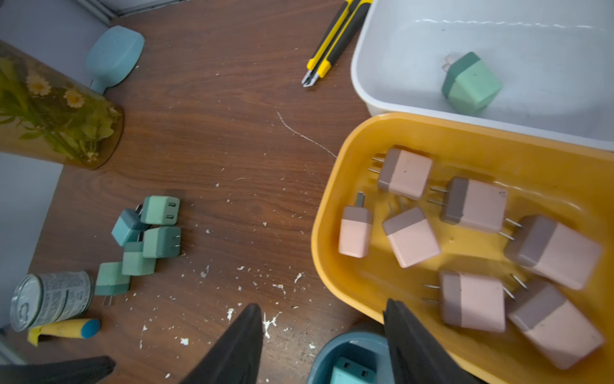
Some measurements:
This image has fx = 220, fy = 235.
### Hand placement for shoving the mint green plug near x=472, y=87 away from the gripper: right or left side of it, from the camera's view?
left

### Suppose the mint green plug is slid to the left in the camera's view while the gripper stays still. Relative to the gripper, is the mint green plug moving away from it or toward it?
toward it

